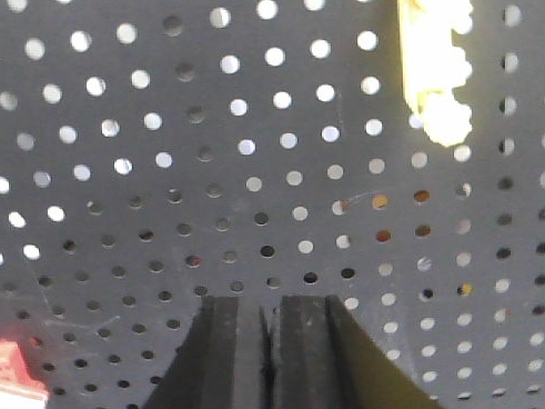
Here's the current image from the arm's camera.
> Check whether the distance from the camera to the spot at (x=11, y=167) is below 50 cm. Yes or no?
yes
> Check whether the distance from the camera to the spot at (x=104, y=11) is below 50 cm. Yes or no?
yes
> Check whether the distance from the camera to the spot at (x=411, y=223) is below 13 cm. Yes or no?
no
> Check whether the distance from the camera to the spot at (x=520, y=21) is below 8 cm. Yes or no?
no
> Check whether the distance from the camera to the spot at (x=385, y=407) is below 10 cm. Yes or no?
yes
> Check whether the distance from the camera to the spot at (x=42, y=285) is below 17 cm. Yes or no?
no
